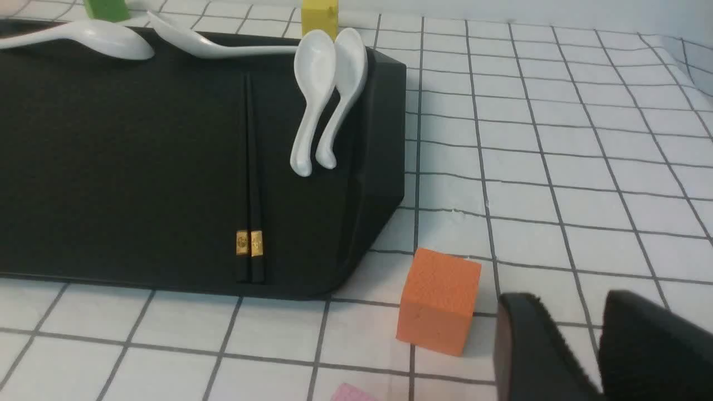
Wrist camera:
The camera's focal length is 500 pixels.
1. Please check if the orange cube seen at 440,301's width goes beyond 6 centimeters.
No
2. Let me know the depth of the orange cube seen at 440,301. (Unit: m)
0.227 meters
